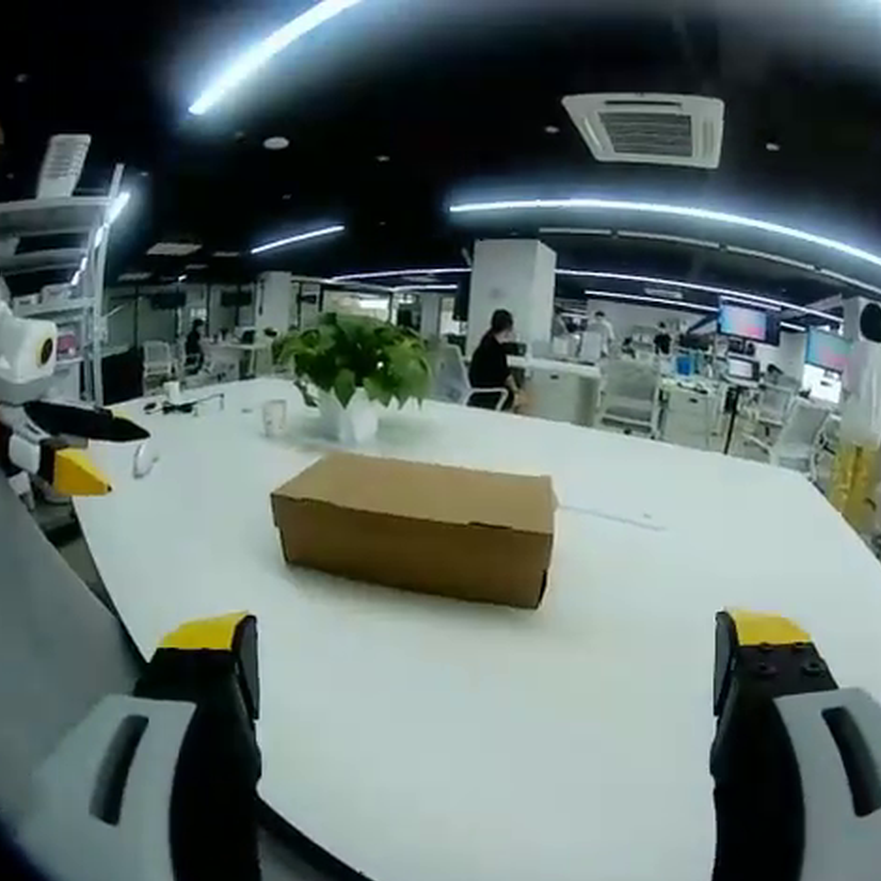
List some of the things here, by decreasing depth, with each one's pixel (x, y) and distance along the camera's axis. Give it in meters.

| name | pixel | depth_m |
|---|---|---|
| white office chair | [159, 360] | 4.227 |
| white office chair | [774, 403] | 3.866 |
| white office chair | [631, 398] | 3.105 |
| computer monitor | [736, 368] | 2.836 |
| computer monitor | [733, 320] | 2.675 |
| white office chair | [795, 447] | 1.925 |
| white cup | [273, 413] | 0.866 |
| green potted plant | [358, 366] | 0.809 |
| brown cardboard box | [437, 529] | 0.368 |

